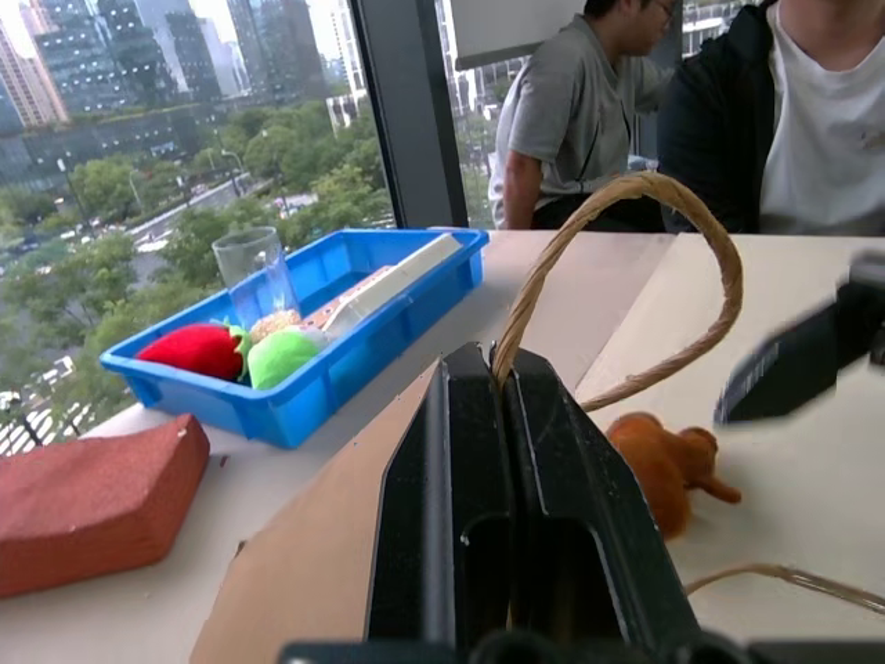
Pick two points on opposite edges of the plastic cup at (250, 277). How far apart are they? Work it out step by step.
Physical size ≈ 5.6 cm
Endpoints: (226, 285), (285, 266)
Size in the image = √((285 − 226)² + (285 − 266)²) = 62 px
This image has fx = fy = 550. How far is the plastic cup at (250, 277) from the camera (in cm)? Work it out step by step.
Distance = focal length × physical size / size in the image = 550 × 5.6 / 62 = 49.7 cm
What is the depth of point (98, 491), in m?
0.344
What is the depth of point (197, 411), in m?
0.449
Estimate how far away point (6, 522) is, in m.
0.335
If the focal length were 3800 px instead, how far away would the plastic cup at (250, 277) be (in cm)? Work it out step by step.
Distance = focal length × physical size / size in the image = 3800 × 5.6 / 62 = 343.2 cm
